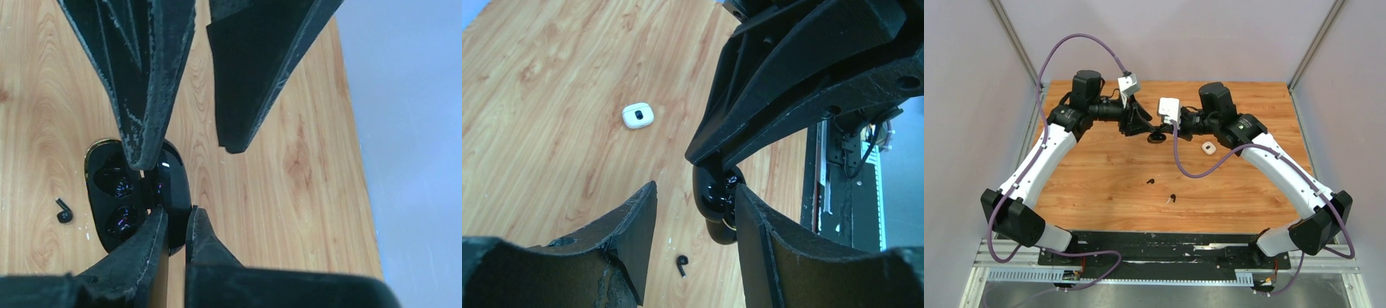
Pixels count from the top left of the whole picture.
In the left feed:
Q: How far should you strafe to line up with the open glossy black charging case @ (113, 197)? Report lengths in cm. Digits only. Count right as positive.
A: -2.6
